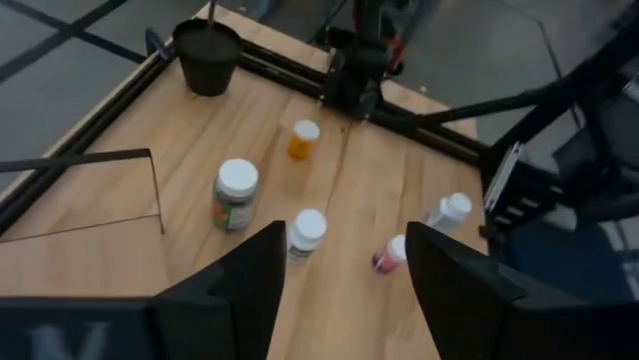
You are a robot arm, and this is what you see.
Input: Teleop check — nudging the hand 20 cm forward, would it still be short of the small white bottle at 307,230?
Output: Yes
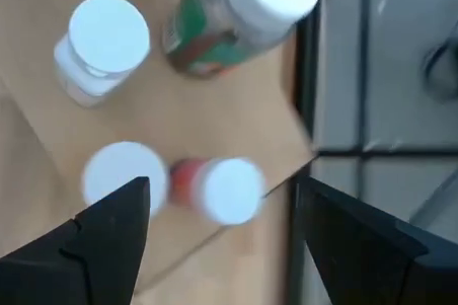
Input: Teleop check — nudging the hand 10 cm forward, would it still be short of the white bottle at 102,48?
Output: No
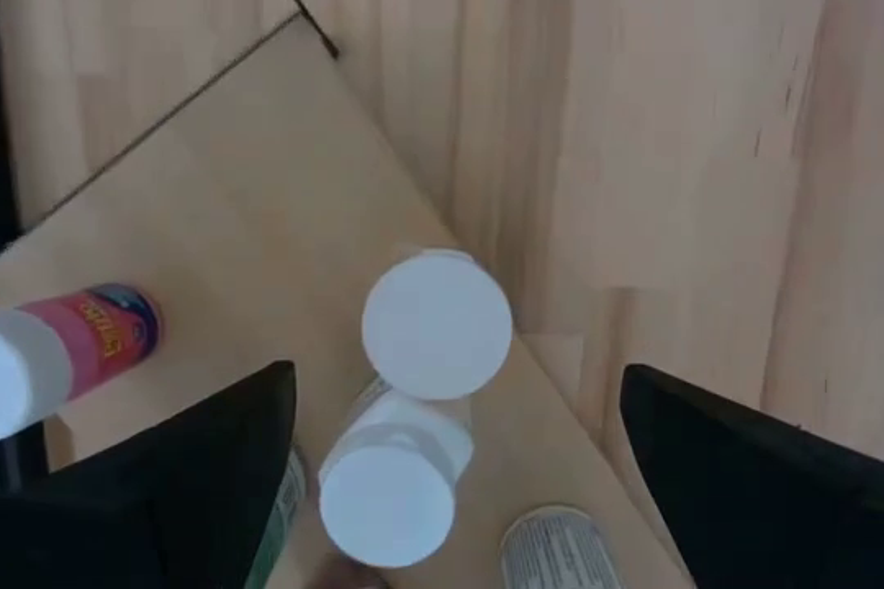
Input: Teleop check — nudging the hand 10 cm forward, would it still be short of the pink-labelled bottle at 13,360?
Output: No
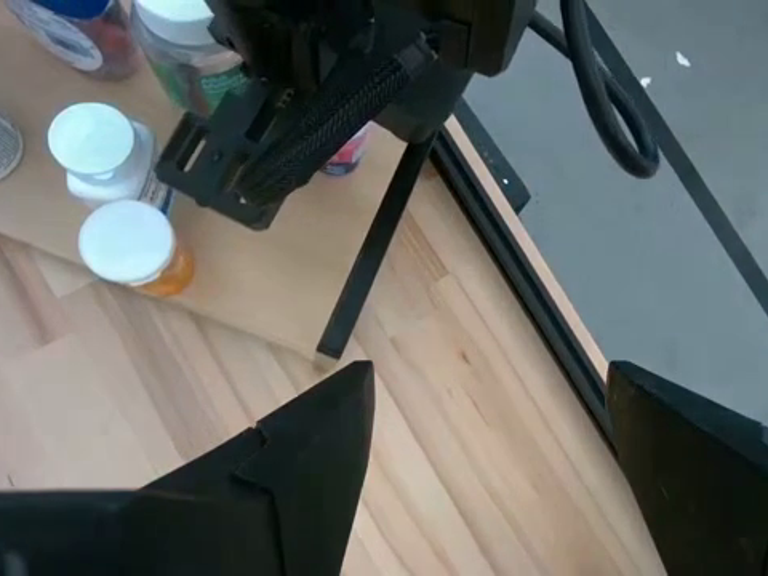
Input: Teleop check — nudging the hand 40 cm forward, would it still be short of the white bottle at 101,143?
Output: No
